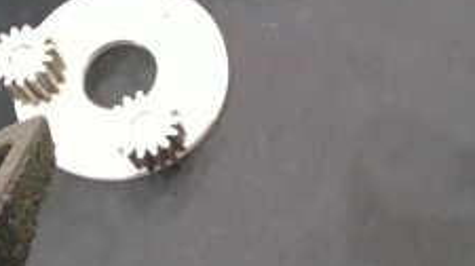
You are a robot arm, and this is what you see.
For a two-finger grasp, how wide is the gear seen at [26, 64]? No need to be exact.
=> Around 5 cm
